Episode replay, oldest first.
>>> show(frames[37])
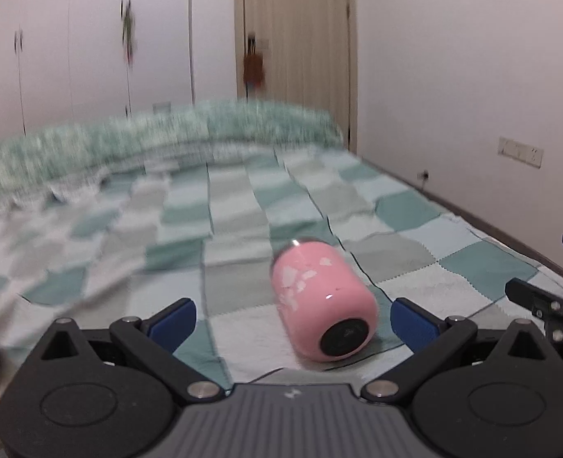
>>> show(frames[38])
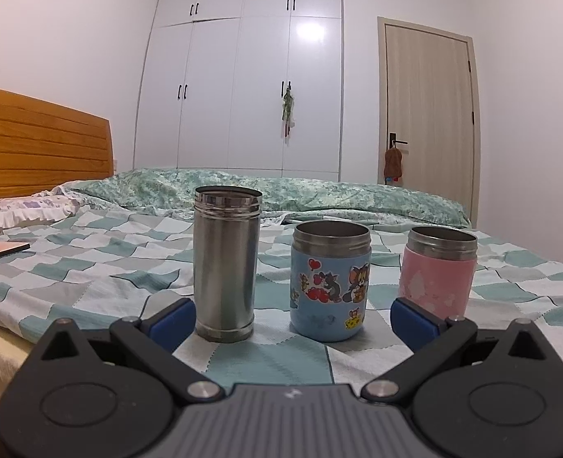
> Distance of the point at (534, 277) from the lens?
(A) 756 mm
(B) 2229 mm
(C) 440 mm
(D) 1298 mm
C
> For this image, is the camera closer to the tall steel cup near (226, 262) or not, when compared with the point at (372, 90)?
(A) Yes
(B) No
A
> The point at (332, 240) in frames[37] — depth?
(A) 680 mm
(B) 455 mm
B
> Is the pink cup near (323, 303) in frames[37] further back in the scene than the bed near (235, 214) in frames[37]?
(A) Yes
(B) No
B
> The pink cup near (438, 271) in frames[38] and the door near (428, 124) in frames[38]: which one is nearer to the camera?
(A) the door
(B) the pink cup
B
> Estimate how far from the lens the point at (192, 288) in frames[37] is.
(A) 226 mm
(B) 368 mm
B
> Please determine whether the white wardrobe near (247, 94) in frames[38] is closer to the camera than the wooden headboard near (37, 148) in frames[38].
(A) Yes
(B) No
B
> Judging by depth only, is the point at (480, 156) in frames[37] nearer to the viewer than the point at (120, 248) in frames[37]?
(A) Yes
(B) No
B
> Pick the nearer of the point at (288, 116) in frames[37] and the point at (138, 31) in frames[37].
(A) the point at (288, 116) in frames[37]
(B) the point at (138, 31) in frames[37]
A
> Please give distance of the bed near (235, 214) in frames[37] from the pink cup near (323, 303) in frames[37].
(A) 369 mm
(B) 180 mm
A
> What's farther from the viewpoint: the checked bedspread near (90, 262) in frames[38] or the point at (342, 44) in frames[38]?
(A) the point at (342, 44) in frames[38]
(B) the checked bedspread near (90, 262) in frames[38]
A
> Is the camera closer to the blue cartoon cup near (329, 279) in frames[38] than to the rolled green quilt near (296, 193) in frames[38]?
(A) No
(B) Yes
B
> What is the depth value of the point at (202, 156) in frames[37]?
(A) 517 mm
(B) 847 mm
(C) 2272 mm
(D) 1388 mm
B
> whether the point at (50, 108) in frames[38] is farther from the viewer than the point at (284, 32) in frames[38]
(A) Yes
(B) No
B
